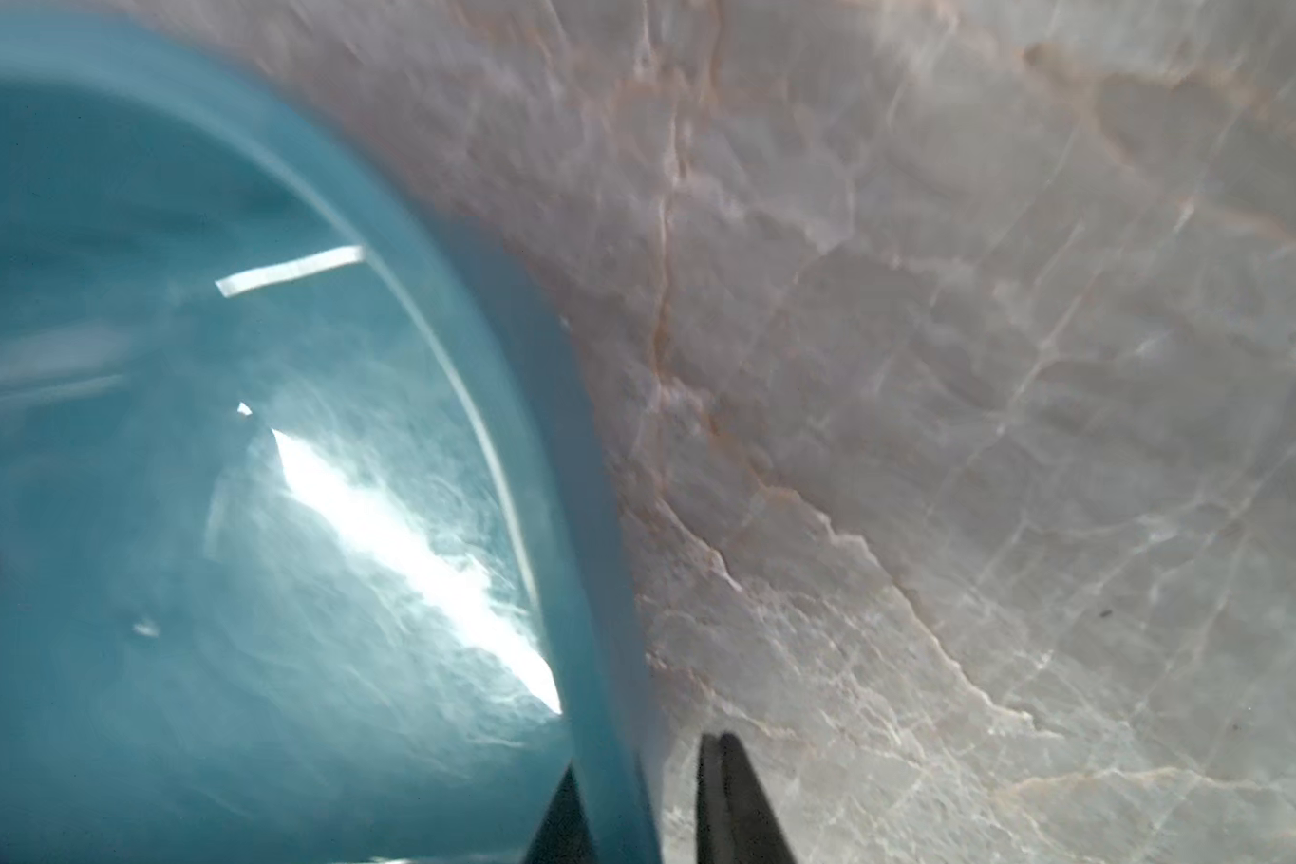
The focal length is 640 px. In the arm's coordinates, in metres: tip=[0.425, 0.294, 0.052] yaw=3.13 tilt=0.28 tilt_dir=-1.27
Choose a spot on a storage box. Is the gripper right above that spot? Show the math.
Storage box: pixel (131, 354)
Where the gripper would land: (669, 635)
Error right in the image ≈ -0.105 m
Error up in the image ≈ 0.054 m
Image right, in the arm's axes = (cos(yaw), sin(yaw)) = (cos(3.13), sin(3.13)) = (-1.000, 0.012)
Image up, in the arm's axes = (-sin(yaw), cos(yaw)) = (-0.012, -1.000)
Move = error right * image right + error up * image up = -0.105 * (-1.000, 0.012) + 0.054 * (-0.012, -1.000) = (0.104, -0.055) m
New position = tip + move = (0.425, 0.294) + (0.104, -0.055) = (0.529, 0.239) m
Distance to move = sqrt(0.104^2 + (-0.055)^2) = 0.118 m
Lined up (within 0.02 m)? 0.118 >= 0.02, so no
